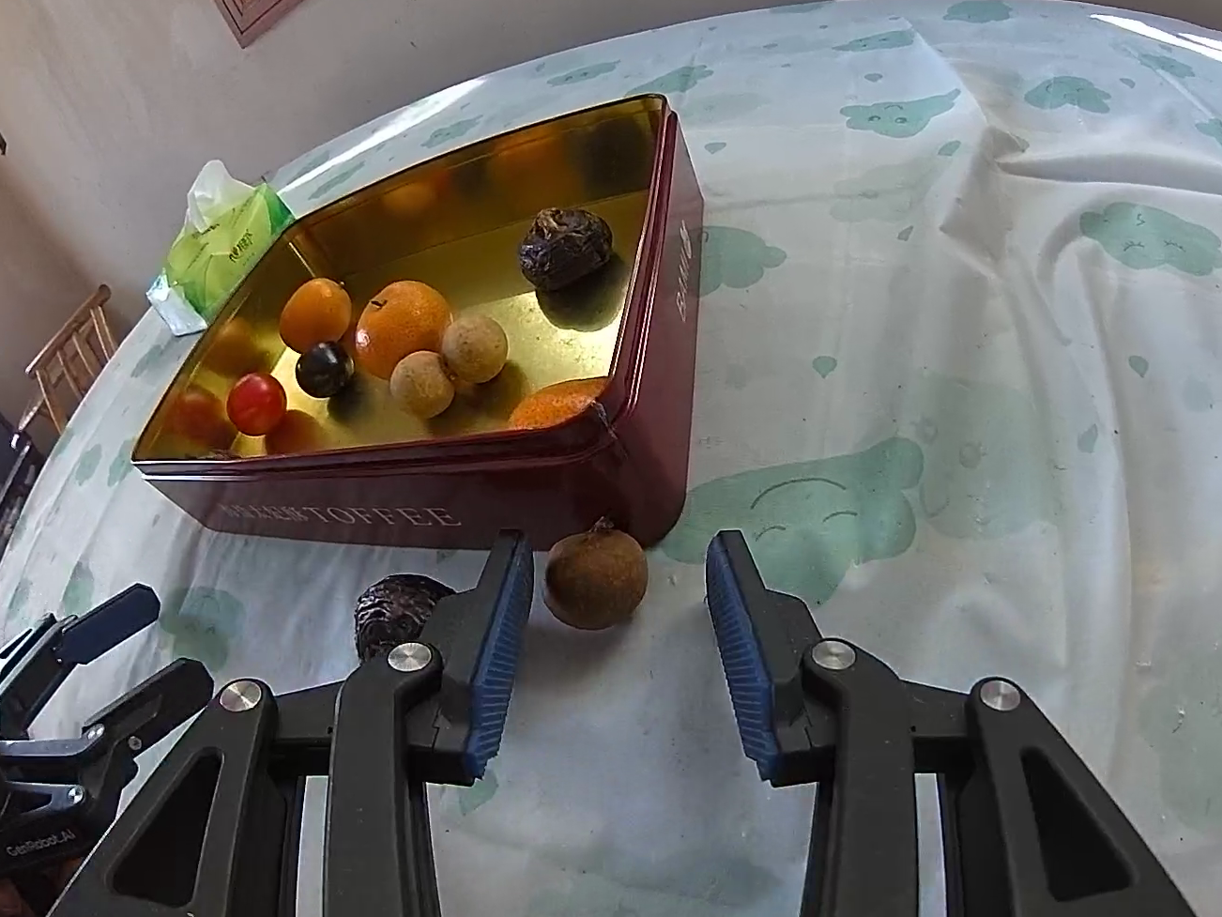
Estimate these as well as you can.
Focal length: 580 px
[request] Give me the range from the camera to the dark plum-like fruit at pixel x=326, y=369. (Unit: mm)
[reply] 229mm.
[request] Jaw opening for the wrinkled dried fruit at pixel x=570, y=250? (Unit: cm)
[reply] 3.8cm.
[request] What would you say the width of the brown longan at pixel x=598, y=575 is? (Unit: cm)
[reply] 2.5cm.
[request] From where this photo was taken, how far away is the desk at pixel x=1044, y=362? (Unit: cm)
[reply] 12.9cm.
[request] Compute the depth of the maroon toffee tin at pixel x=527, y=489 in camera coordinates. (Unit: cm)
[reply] 12.8cm.
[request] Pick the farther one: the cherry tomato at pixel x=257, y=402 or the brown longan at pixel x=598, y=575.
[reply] The cherry tomato.
